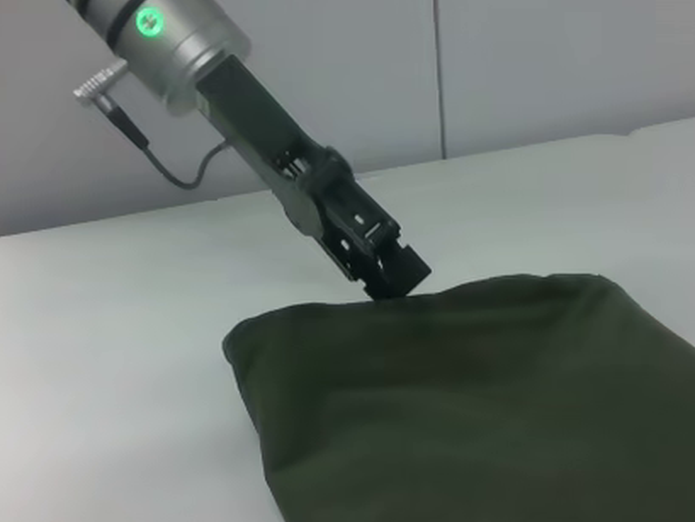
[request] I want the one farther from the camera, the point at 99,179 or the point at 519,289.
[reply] the point at 99,179
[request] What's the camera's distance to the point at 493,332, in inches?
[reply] 21.4 inches
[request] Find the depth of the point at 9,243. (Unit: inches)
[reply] 30.6 inches
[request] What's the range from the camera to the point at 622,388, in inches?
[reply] 19.1 inches
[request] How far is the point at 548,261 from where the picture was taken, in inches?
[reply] 25.5 inches
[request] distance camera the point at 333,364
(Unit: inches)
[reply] 20.6 inches
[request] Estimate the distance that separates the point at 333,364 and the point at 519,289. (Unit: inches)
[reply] 4.9 inches
